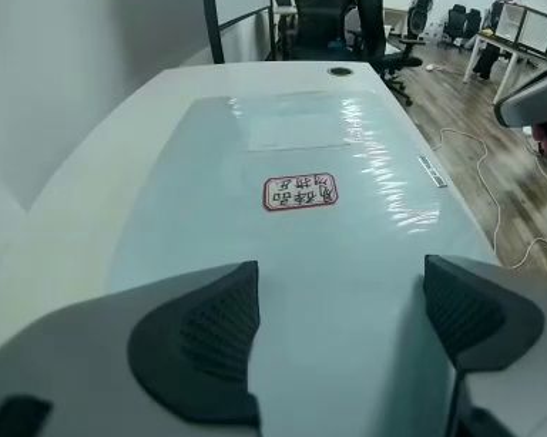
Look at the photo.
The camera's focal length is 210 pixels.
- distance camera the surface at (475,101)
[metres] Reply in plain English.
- The surface at (475,101) is at a depth of 1.371 metres.
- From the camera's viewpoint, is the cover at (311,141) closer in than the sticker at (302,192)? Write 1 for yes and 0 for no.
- 0
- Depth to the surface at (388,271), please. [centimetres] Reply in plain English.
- The camera sees the surface at (388,271) at a depth of 15.4 centimetres.
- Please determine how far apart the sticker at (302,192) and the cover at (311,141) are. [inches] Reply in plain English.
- The straight-line distance between the sticker at (302,192) and the cover at (311,141) is 3.5 inches.
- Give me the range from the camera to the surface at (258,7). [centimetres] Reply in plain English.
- The surface at (258,7) appears at a camera distance of 91.9 centimetres.
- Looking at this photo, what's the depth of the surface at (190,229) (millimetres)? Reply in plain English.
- Along the camera's viewing axis, the surface at (190,229) is 211 millimetres out.
